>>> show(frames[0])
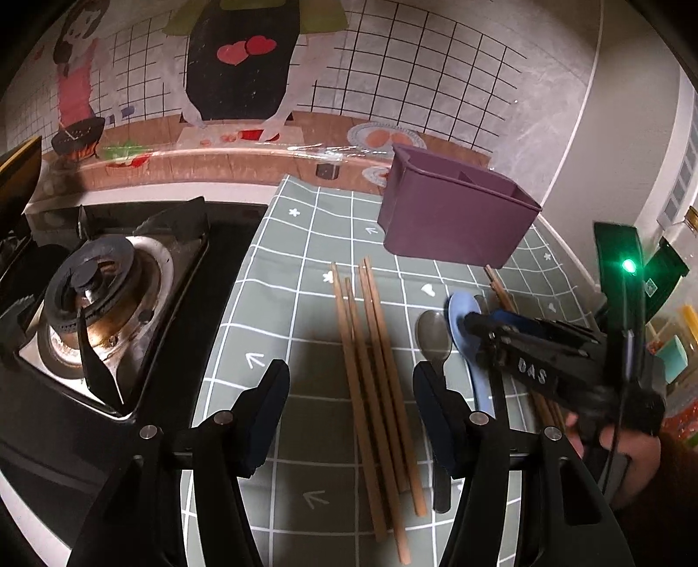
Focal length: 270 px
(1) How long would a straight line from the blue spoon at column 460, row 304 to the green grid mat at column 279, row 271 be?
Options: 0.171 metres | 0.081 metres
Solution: 0.171 metres
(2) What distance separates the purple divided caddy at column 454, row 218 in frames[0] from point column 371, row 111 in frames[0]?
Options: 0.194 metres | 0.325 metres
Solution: 0.194 metres
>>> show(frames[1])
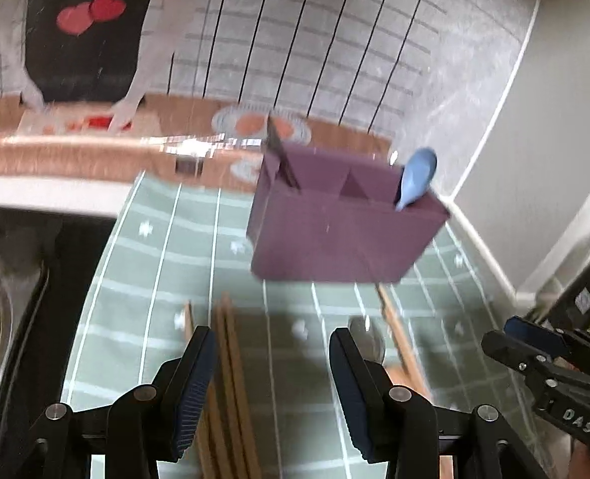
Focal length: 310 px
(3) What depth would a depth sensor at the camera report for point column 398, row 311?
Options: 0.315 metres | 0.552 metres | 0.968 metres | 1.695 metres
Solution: 0.315 metres
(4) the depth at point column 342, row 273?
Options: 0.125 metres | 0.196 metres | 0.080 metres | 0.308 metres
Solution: 0.308 metres
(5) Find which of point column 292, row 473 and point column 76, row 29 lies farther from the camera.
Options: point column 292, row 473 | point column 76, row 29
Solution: point column 76, row 29
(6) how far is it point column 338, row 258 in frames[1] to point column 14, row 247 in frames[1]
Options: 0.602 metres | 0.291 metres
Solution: 0.291 metres
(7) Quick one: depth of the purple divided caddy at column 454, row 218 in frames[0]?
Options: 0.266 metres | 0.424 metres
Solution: 0.266 metres
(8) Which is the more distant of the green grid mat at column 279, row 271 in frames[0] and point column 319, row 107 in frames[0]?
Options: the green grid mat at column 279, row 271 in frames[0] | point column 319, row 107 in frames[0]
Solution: point column 319, row 107 in frames[0]
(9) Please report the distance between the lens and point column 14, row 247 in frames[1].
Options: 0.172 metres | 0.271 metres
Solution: 0.172 metres
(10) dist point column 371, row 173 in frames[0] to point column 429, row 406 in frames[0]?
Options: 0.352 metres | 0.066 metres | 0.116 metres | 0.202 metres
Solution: 0.352 metres
